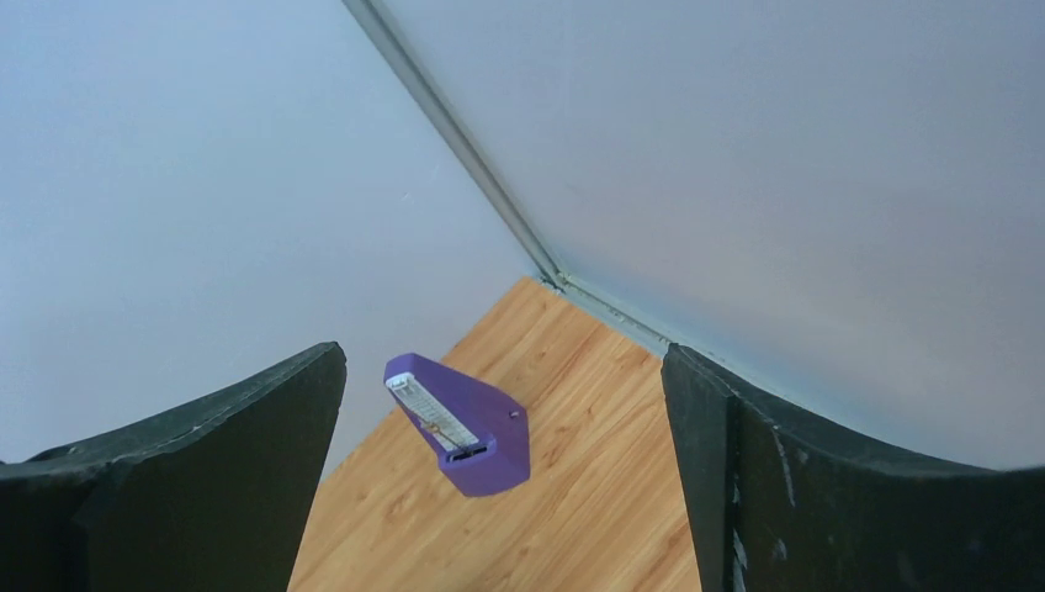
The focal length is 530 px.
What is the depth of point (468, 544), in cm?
60.3
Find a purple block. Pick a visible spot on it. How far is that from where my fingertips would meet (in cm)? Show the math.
Where the fingertips would meet: at (496, 357), depth ≈ 14.9 cm
Purple block: at (470, 419), depth ≈ 57.4 cm
Forward = object depth - fingertip depth = 57.4 - 14.9 = 42.5 cm
Right of the fingertips ≈ -4.5 cm
Down from the fingertips ≈ 12.0 cm
Straight-line distance = √(forward² + right² + down²) = √(42.5² + (-4.5)² + 12.0²) = 44.4 cm
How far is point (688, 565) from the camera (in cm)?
47.9
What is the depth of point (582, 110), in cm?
44.1
